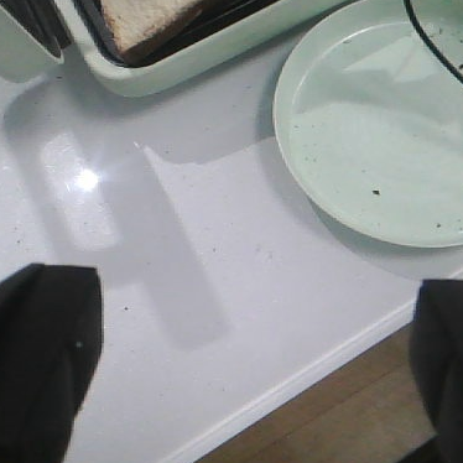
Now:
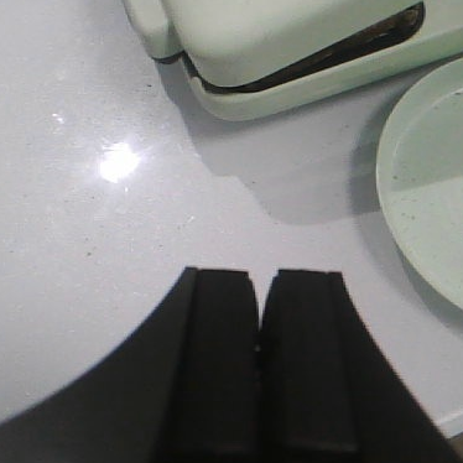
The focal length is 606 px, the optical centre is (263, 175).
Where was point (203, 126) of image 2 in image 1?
[115, 107]
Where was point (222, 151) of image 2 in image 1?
[135, 127]
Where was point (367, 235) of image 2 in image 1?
[276, 183]
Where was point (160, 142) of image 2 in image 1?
[76, 128]
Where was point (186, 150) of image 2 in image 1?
[101, 131]
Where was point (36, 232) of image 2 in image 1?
out of view
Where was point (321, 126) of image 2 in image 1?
[224, 91]
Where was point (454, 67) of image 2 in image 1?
[337, 17]
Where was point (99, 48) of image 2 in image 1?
hidden
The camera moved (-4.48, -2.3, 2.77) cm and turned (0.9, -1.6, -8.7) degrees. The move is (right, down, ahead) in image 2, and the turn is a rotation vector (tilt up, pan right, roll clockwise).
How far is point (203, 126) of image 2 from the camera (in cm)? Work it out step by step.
Same point in image 1: (115, 107)
Lens distortion: small
With the camera's turn undone = (115, 107) rotated by (-0.9, 1.6, 8.7) degrees = (144, 97)
Disparity in x = 144 − 203 = -59 px
Pixels from centre = 144 − 263 = -119 px
Depth = (focal length × move right − pixels from centre × move ahead) / disparity = (606 × (-4.48) − (-119) × 2.77) / (-59) = (-2714.88 − (-329.63)) / (-59) = -2385.25 / (-59) = 40.4 cm
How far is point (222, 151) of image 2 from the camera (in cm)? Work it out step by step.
Same point in image 1: (135, 127)
Lens distortion: small
With the camera's turn undone = (135, 127) rotated by (-0.9, 1.6, 8.7) degrees = (161, 119)
Disparity in x = 161 − 222 = -61 px
Pixels from centre = 161 − 263 = -102 px
Depth = (focal length × move right − pixels from centre × move ahead) / disparity = (606 × (-4.48) − (-102) × 2.77) / (-61) = (-2714.88 − (-282.54)) / (-61) = -2432.34 / (-61) = 39.9 cm
